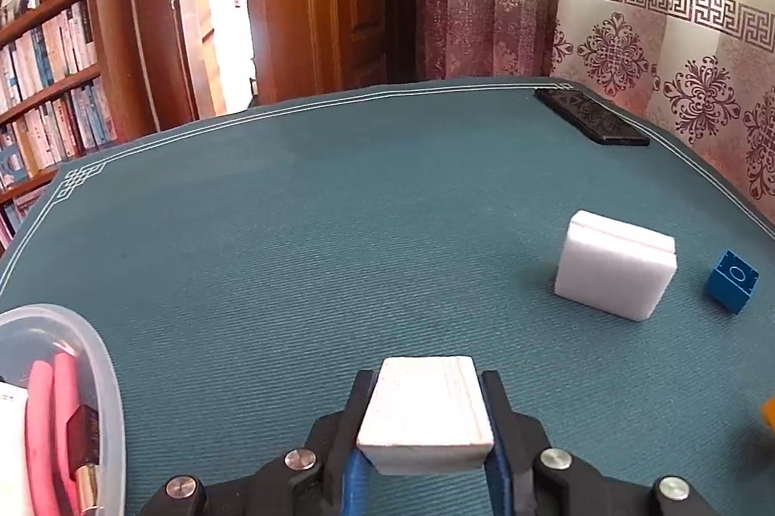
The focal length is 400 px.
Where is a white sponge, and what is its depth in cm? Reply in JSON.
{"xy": [617, 268], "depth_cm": 18.7}
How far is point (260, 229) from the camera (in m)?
0.259
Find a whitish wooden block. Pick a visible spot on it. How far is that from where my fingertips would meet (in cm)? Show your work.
Where the fingertips would meet: pixel (425, 385), depth ~ 13.1 cm
Whitish wooden block: pixel (424, 422), depth ~ 9.3 cm
Ahead = object depth - fingertip depth = 9.3 - 13.1 = -3.8 cm
Right of the fingertips ~ 0.0 cm
Down from the fingertips ~ -0.1 cm
Straight-line distance = sqrt(ahead**2 + right**2 + down**2) = sqrt((-3.8)**2 + 0.0**2 + (-0.1)**2) = 3.8 cm
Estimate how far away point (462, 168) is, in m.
0.321
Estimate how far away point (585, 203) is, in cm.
29.0
